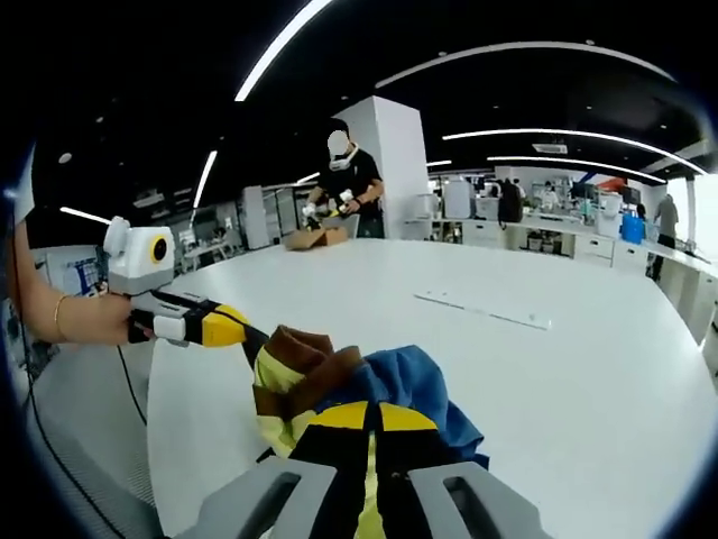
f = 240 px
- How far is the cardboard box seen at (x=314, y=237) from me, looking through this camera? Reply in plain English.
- The scene depth at the cardboard box seen at (x=314, y=237) is 128.5 cm.
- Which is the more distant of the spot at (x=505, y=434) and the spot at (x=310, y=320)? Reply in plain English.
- Of the spot at (x=505, y=434) and the spot at (x=310, y=320), the more remote from the camera is the spot at (x=310, y=320).
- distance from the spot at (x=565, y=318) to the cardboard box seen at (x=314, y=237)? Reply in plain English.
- Measured point to point, the spot at (x=565, y=318) and the cardboard box seen at (x=314, y=237) are 121.9 cm apart.
